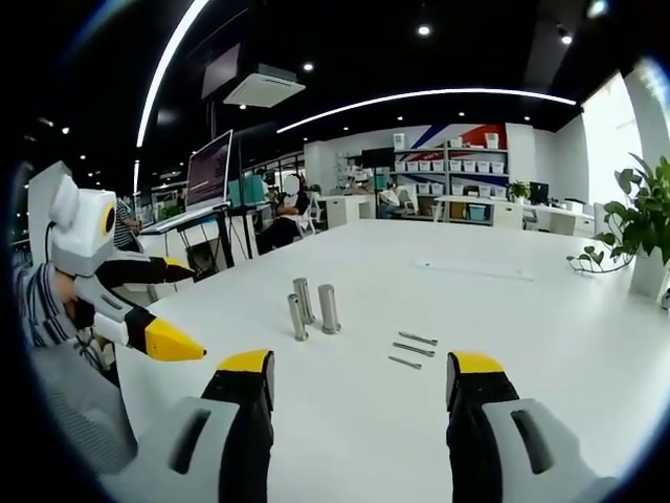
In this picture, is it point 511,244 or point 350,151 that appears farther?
point 350,151

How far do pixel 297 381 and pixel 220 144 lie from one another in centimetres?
74.8

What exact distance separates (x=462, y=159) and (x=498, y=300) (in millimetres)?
4993

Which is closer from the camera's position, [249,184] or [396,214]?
[249,184]

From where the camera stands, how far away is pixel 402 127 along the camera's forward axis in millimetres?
4872

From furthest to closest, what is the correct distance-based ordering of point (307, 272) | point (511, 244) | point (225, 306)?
point (511, 244) > point (307, 272) > point (225, 306)

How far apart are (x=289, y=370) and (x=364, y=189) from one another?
432.1 cm

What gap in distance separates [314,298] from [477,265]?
1.239 ft

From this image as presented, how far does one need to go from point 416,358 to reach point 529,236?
84.3 centimetres

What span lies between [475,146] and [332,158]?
3.762 m

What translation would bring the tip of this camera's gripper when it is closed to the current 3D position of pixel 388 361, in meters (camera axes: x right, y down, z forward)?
(0.041, 0.055, 0.099)

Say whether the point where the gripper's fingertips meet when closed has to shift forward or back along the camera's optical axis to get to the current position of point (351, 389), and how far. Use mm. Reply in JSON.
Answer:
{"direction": "forward", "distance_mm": 64}

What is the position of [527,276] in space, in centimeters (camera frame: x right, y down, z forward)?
(39.5, 4.5, 37.2)

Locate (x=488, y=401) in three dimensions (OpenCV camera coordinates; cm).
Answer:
(6.9, 7.3, 7.6)

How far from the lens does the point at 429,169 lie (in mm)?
4597

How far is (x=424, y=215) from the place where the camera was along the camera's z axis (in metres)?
4.746

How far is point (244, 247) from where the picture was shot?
2016 mm

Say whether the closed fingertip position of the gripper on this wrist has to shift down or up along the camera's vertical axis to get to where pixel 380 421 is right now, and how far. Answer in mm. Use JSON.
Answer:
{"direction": "down", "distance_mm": 81}

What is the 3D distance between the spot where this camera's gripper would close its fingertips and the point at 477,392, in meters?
0.076

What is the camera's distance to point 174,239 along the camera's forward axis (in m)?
1.458

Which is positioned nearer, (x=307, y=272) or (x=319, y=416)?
(x=319, y=416)

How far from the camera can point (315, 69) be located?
2421 mm

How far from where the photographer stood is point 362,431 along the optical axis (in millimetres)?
142

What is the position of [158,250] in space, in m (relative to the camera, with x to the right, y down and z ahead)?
(-1.625, -0.042, 1.368)

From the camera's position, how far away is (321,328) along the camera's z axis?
29.0 cm

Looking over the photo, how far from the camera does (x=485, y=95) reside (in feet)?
10.203

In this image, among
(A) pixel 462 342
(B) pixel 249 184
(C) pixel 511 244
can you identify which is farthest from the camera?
(B) pixel 249 184
